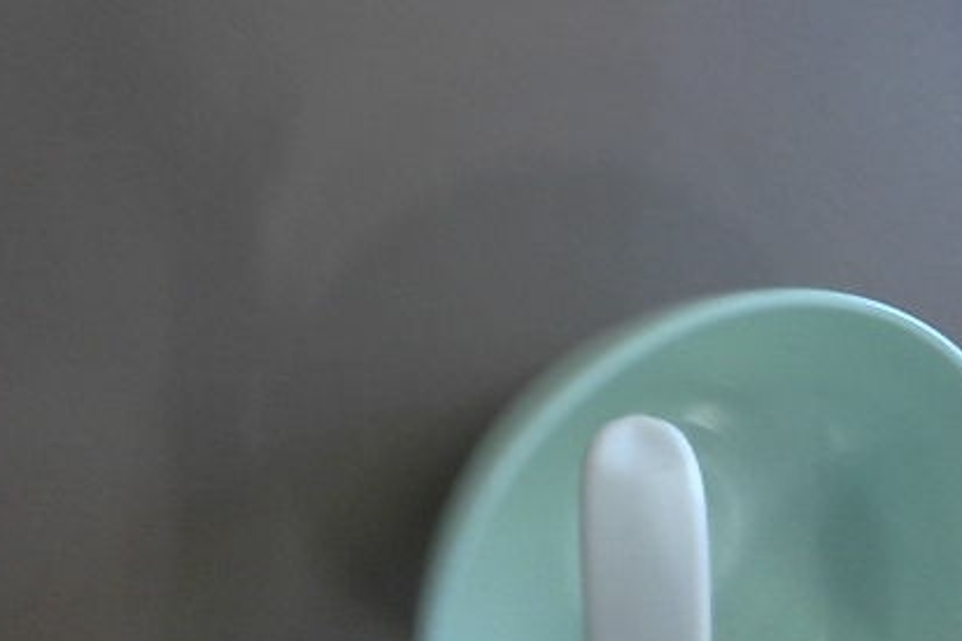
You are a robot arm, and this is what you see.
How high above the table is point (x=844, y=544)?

Roughly 0.7 inches.

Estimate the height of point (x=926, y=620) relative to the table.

Roughly 1.2 inches.

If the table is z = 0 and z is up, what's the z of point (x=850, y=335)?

Roughly 1.5 inches.

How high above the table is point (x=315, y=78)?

Roughly 0.0 inches.

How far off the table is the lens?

Roughly 9.2 inches.

